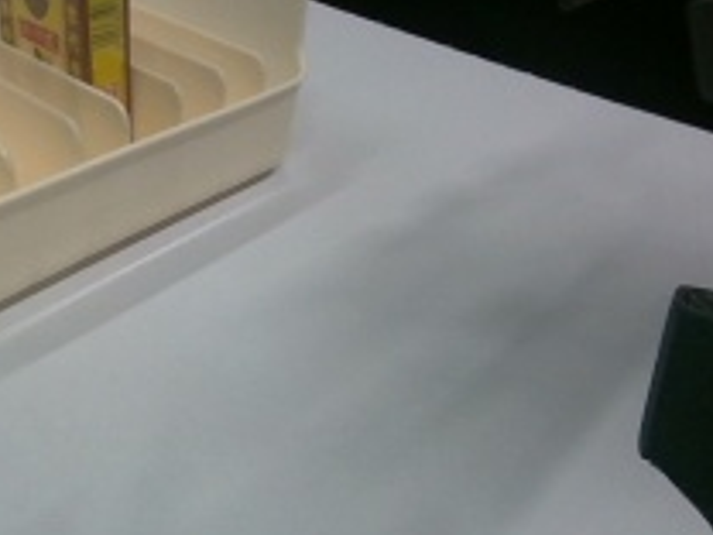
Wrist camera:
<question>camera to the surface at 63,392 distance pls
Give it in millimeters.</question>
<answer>235 mm</answer>
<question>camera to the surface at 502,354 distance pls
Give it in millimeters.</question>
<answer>290 mm</answer>
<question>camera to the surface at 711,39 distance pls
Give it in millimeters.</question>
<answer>166 mm</answer>
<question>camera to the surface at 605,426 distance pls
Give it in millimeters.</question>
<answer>269 mm</answer>
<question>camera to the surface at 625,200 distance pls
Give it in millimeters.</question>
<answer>399 mm</answer>
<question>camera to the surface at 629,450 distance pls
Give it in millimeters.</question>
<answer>262 mm</answer>
